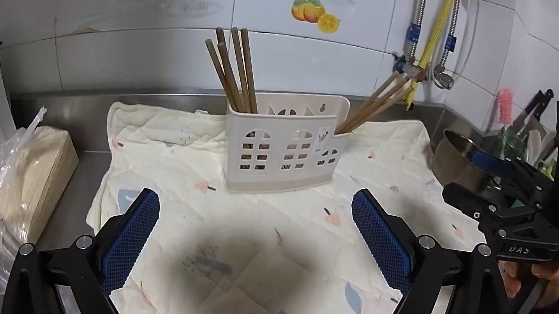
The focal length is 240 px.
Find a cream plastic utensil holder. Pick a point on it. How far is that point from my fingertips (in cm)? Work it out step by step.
Where the fingertips would meet: pixel (255, 186), depth ≈ 13.1 cm
Cream plastic utensil holder: pixel (286, 146), depth ≈ 33.1 cm
Ahead = object depth - fingertip depth = 33.1 - 13.1 = 20.0 cm
Right of the fingertips ≈ 4.4 cm
Down from the fingertips ≈ -0.2 cm
Total distance = sqrt(ahead^2 + right^2 + down^2) = sqrt(20.0^2 + 4.4^2 + (-0.2)^2) = 20.5 cm
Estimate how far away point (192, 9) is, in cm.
34.6
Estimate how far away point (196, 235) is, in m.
0.283
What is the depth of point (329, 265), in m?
0.262
